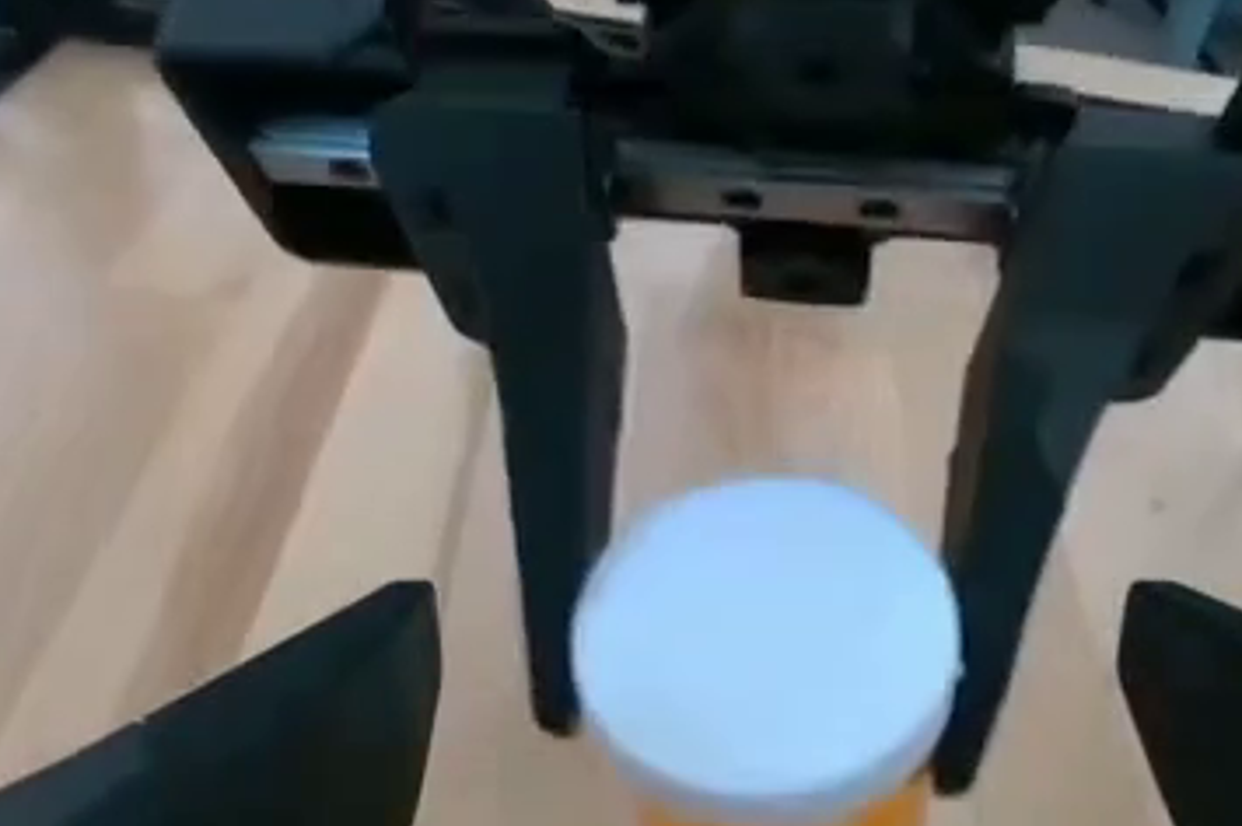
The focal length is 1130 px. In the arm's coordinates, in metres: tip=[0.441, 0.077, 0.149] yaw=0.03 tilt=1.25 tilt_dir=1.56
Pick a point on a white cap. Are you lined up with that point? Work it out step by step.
White cap: at (771, 614)
Where the gripper would land if lowered vertically: (744, 749)
Offset right in the image ≈ 0.004 m
Offset up in the image ≈ 0.017 m
Image right, in the arm's axes = (cos(yaw), sin(yaw)) = (cos(0.03), sin(0.03)) = (1.000, 0.030)
Image up, in the arm's axes = (-sin(yaw), cos(yaw)) = (-0.030, 1.000)
Move = offset right × image right + offset up × image up = 0.004 × (1.000, 0.030) + 0.017 × (-0.030, 1.000) = (0.003, 0.017) m
New position = tip + move = (0.441, 0.077) + (0.003, 0.017) = (0.444, 0.094) m
Length of the move = √(0.003² + 0.017²) = 0.017 m
Lined up (within 0.02 m)? 0.017 < 0.02, so yes
